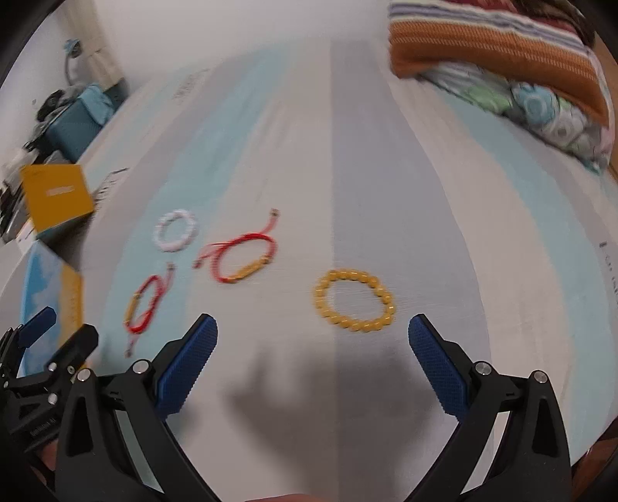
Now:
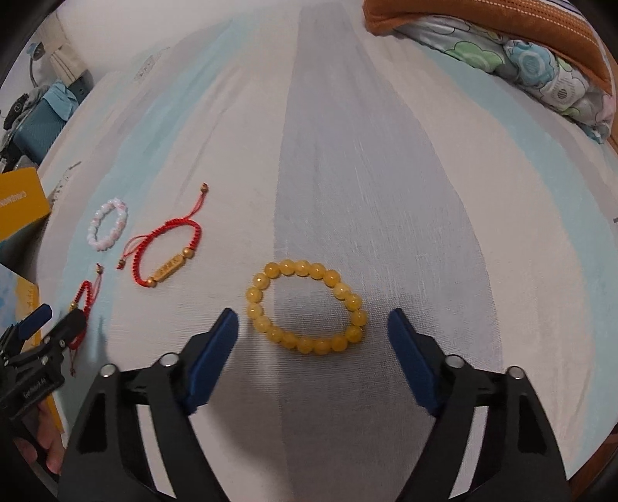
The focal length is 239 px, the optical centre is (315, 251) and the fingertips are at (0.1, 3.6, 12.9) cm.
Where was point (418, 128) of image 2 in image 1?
[434, 174]
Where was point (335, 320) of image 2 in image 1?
[375, 309]
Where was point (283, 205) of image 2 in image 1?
[338, 230]
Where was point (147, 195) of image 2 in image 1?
[217, 211]
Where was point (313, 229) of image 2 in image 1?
[360, 248]
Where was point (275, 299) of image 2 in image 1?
[334, 294]
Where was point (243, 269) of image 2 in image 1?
[310, 273]
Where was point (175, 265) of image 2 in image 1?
[254, 268]
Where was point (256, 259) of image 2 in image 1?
[320, 267]
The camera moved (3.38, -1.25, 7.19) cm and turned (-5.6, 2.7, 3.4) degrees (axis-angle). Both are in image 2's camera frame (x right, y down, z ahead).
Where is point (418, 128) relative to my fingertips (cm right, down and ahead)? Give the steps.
Match in image 1: (434, 174)
Lens distortion: too large to triangulate
Depth: about 20.9 cm
Right of the camera: about 10.8 cm
Down from the camera: about -13.0 cm
Offset = (right, down, depth) - fingertips = (10.8, -13.0, 20.9) - (0.1, 3.6, 12.9) = (10.7, -16.6, 8.0) cm
Between the fingers? no
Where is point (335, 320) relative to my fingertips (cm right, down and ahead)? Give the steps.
Match in image 1: (375, 309)
Lens distortion: small
Corrected for the turn = (375, 309) rotated by (5.6, -2.7, -3.4) degrees = (365, 281)
Shift in y = 281 - 320 = -39 px
Pixels from centre = 281 - 251 = 30 px
Depth = (focal length * move down - pixels from centre * move ahead) / shift = (239 * (-1.25) - 30 * 7.19) / (-39) = (-298.75 - 215.7) / (-39) = -514.45 / (-39) = 13.2 cm
Right of the camera = (x - centre x) * depth / focal length = (335 - 315) * 13.2 / 239 = 1.1 cm
Down from the camera = (y - centre y) * depth / focal length = (320 - 251) * 13.2 / 239 = 3.8 cm
Offset = (right, down, depth) - fingertips = (1.1, 3.8, 13.2) - (0.1, 3.6, 12.9) = (1.0, 0.2, 0.3) cm
Between the fingers? yes
